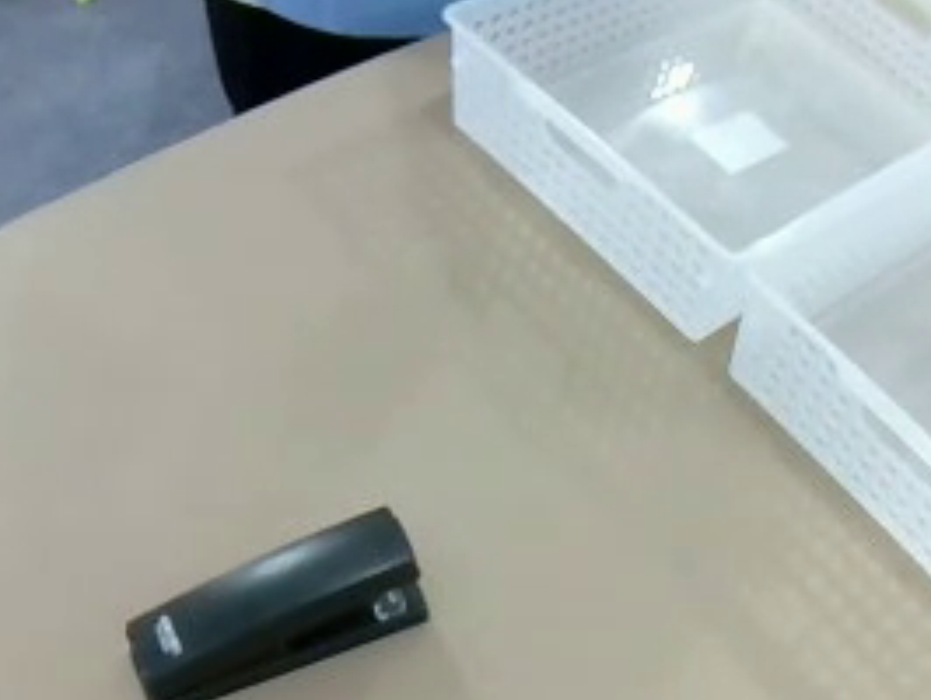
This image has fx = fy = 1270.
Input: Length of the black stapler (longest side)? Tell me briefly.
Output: My estimate is 11.5cm.
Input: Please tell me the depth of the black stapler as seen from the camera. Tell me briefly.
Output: Roughly 47.9cm from the viewpoint.
